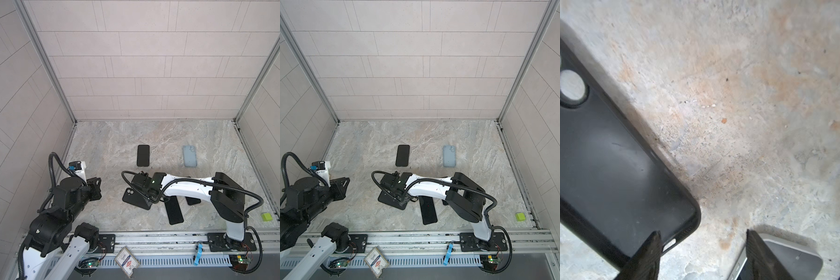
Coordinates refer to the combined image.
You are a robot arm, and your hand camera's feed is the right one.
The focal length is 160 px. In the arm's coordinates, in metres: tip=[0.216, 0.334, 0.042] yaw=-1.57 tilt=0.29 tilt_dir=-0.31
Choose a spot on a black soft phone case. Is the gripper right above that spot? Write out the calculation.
Black soft phone case: pixel (581, 145)
Where the gripper would land: (695, 216)
Gap right in the image ≈ -0.073 m
Gap up in the image ≈ 0.052 m
Image right, in the arm's axes = (cos(yaw), sin(yaw)) = (cos(-1.57), sin(-1.57)) = (0.001, -1.000)
Image up, in the arm's axes = (-sin(yaw), cos(yaw)) = (1.000, 0.001)
Move = gap right × image right + gap up × image up = -0.073 × (0.001, -1.000) + 0.052 × (1.000, 0.001) = (0.052, 0.073) m
Goal = tip + move = (0.216, 0.334) + (0.052, 0.073) = (0.268, 0.407) m
Length of the move = √(0.052² + 0.073²) = 0.090 m
Lined up (within 0.02 m)? 0.090 ≥ 0.02, so no
